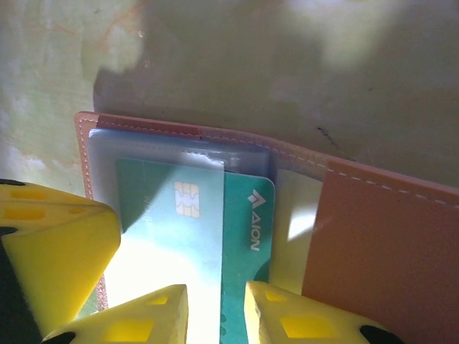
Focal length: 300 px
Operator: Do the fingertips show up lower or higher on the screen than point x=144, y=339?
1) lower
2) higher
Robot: 2
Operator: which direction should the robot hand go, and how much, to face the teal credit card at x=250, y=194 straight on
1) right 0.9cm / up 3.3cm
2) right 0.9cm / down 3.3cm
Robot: 1
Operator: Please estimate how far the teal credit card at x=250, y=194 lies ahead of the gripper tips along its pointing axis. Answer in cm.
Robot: 0.5cm.
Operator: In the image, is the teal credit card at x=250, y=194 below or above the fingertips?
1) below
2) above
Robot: 2
